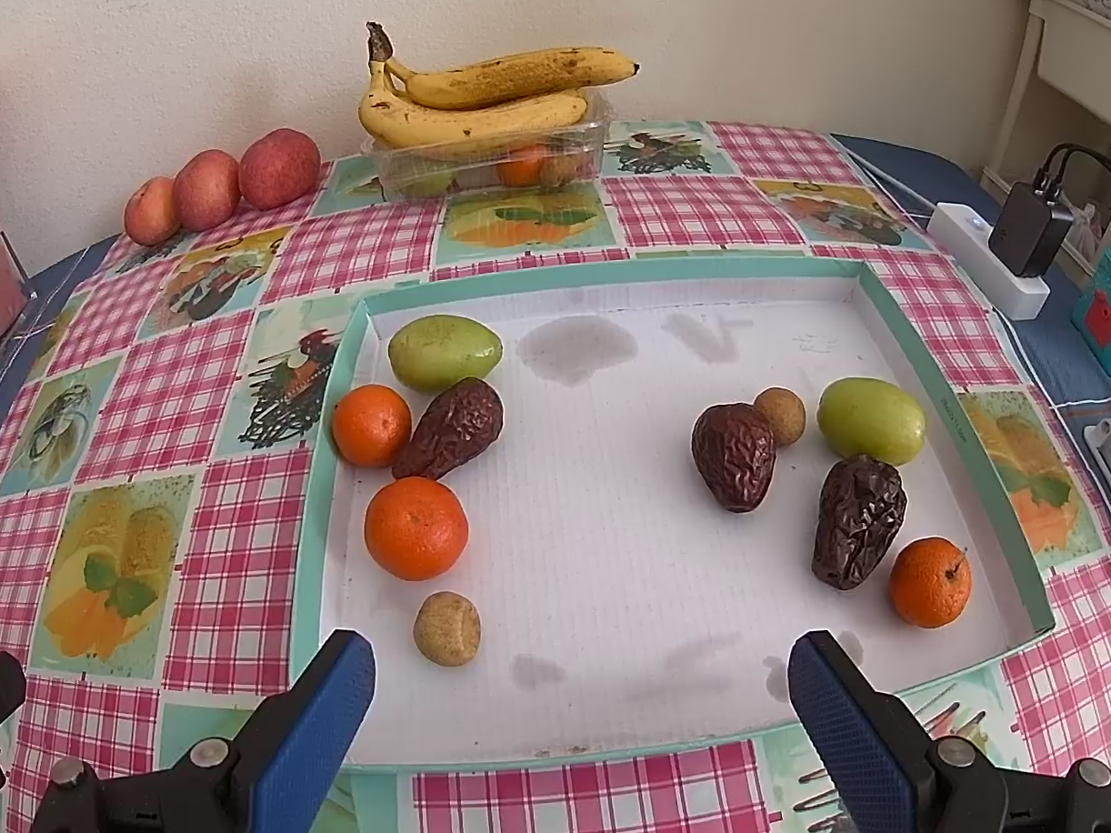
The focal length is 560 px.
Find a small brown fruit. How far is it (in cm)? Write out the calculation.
Pixel: (446, 628)
Opposite edges: (446, 591), (446, 667)
Span in pixels = 667 − 591 = 76 px
Real span ≈ 2.6 cm
Distance = focal length × real span / span in pixels = 560 × 2.6 / 76 = 19.2 cm
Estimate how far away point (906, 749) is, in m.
0.066
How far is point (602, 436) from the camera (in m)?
0.246
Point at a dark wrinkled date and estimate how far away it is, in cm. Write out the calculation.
Pixel: (454, 428)
Opposite edges: (392, 469), (499, 398)
Span in pixels = √((499 − 392)² + (469 − 398)²) = 128 px
Real span ≈ 5.3 cm
Distance = focal length × real span / span in pixels = 560 × 5.3 / 128 = 23.2 cm
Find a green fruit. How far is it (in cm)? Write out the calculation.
Pixel: (445, 351)
Opposite edges: (391, 368), (494, 332)
Span in pixels = √((494 − 391)² + (368 − 332)²) = 109 px
Real span ≈ 5.0 cm
Distance = focal length × real span / span in pixels = 560 × 5.0 / 109 = 25.7 cm
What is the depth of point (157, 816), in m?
0.051
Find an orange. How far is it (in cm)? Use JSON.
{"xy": [931, 583], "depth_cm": 17.6}
